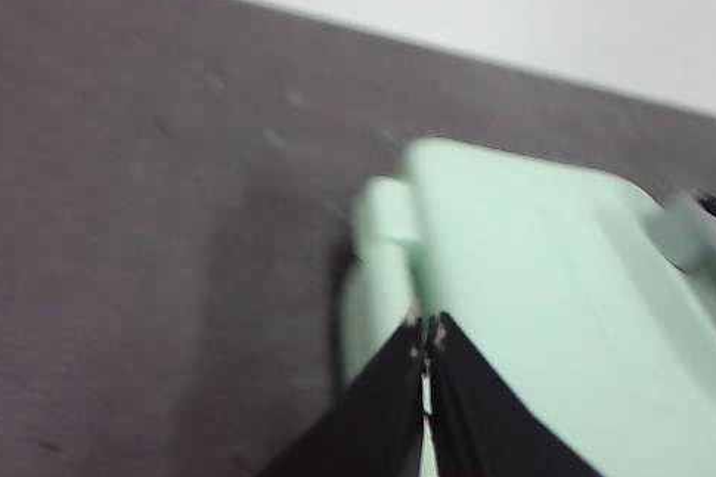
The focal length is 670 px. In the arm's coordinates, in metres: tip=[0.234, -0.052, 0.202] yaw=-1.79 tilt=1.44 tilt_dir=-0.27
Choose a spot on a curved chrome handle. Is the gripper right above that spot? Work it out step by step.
Curved chrome handle: at (697, 229)
Where the gripper would land: below the image
Gap right in the image ≈ 0.158 m
Gap up in the image ≈ 0.185 m
Image right, in the arm's axes = (cos(yaw), sin(yaw)) = (cos(-1.79), sin(-1.79)) = (-0.217, -0.976)
Image up, in the arm's axes = (-sin(yaw), cos(yaw)) = (0.976, -0.217)
Move = gap right × image right + gap up × image up = 0.158 × (-0.217, -0.976) + 0.185 × (0.976, -0.217) = (0.146, -0.194) m
Target = tip + move = (0.234, -0.052) + (0.146, -0.194) = (0.380, -0.246) m
Length of the move = √(0.146² + (-0.194)²) = 0.243 m
Lined up (within 0.02 m)? 0.243 ≥ 0.02, so no
